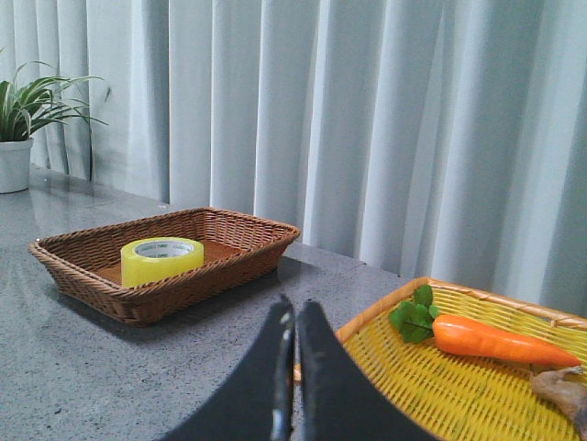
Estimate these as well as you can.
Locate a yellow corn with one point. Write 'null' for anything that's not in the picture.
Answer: null
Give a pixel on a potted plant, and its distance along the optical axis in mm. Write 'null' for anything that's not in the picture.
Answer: (18, 129), 1129 millimetres
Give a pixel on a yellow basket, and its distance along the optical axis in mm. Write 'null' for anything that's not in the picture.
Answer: (440, 377), 464 millimetres
